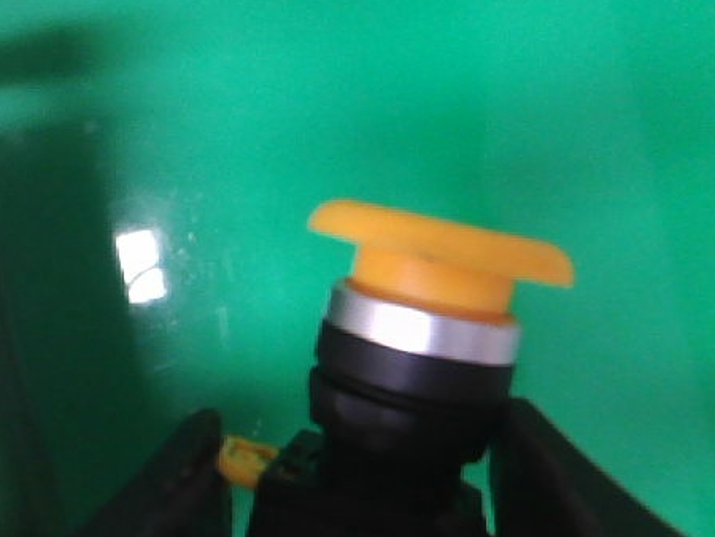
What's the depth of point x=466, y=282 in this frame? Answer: Close to 10.8 centimetres.
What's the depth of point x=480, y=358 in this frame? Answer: Close to 10.5 centimetres.
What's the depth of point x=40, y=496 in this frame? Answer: Close to 13.2 centimetres.
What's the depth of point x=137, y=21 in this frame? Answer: Close to 18.4 centimetres.
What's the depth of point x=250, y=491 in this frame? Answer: Close to 8.9 centimetres.
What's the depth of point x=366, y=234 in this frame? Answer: Close to 11.2 centimetres.
